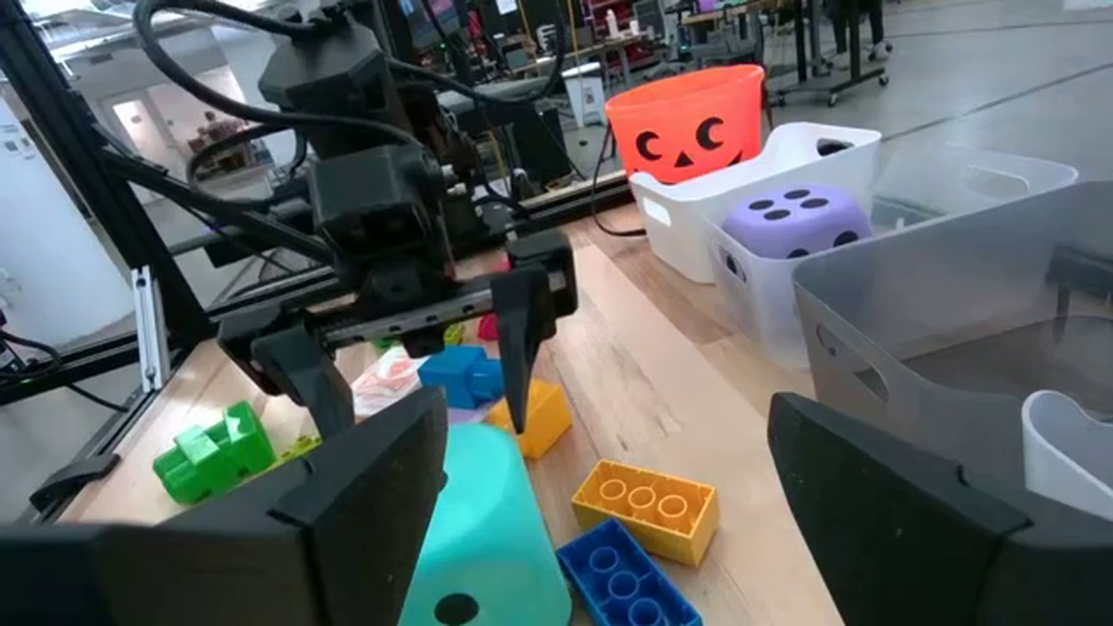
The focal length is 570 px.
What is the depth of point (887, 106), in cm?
363.3
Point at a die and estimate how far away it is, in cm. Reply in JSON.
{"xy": [802, 219], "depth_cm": 36.3}
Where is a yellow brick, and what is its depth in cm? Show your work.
Pixel: (663, 505)
Opposite edges: (582, 487), (714, 530)
Size in pixels = sqrt((714 - 582)^2 + (530 - 487)^2) = 139 px
True size: about 6.7 cm
Distance from the camera = focal length * true size / size in pixels = 570 * 6.7 / 139 = 27.5 cm
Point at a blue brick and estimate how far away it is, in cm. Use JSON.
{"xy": [632, 597], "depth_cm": 22.5}
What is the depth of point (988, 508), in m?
0.063
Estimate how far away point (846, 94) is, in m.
4.157
